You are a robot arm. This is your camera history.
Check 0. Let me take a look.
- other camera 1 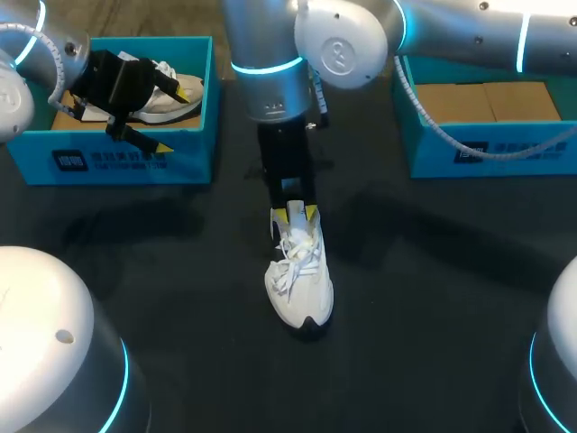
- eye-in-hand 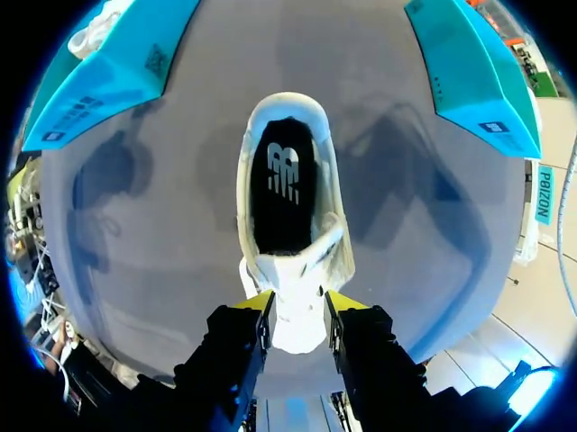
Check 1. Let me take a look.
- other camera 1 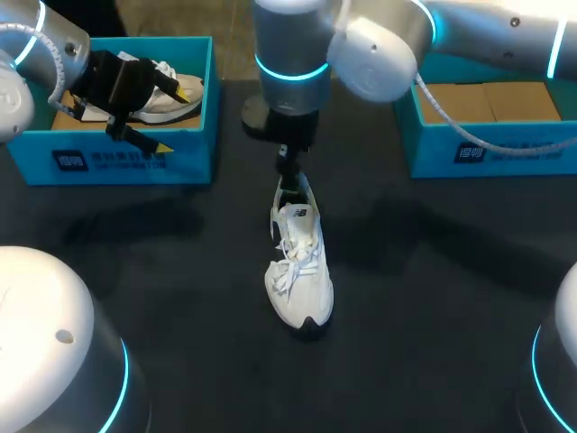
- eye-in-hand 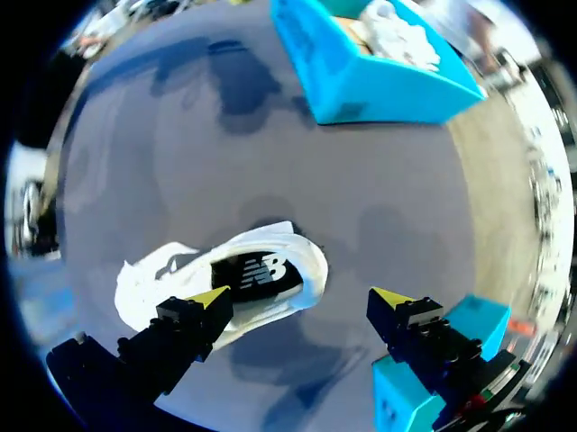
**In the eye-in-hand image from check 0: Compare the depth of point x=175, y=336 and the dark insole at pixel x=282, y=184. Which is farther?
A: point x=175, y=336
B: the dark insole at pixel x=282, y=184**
A

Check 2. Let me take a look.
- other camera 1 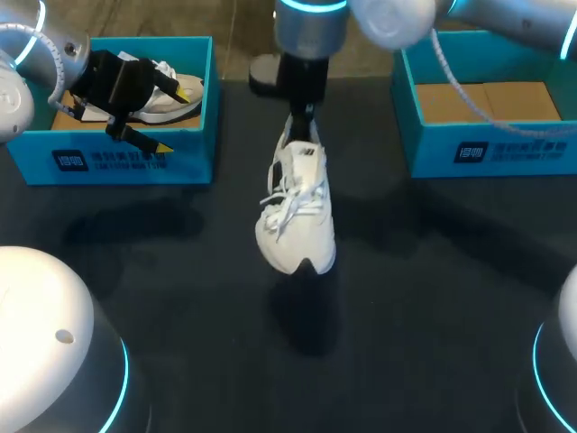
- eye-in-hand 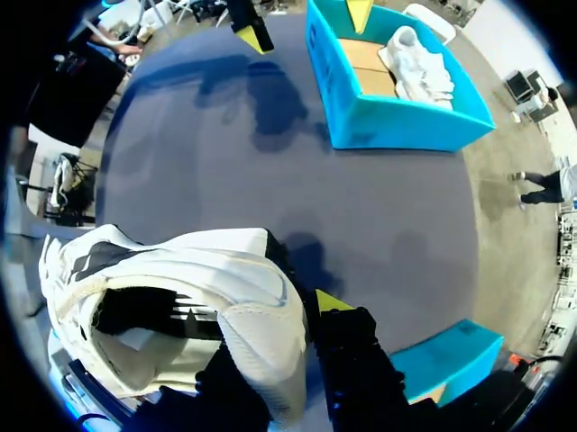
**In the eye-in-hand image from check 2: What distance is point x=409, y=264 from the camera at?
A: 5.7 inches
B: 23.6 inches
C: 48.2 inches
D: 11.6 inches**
D

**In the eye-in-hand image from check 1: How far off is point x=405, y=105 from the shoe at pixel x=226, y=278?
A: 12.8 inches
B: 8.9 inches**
A

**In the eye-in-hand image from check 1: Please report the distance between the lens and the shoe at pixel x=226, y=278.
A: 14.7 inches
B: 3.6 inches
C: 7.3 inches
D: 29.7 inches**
C

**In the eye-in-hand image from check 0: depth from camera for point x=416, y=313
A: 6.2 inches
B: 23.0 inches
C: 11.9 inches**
C

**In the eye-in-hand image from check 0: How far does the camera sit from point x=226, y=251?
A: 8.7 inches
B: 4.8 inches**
A

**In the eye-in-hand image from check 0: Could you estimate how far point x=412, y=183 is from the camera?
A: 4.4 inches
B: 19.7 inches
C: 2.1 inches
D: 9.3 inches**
D

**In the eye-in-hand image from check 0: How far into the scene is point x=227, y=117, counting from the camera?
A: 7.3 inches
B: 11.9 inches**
A

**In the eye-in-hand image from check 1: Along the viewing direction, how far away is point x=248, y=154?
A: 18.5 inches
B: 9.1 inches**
B

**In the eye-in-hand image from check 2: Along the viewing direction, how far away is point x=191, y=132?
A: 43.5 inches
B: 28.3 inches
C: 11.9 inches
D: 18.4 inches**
C

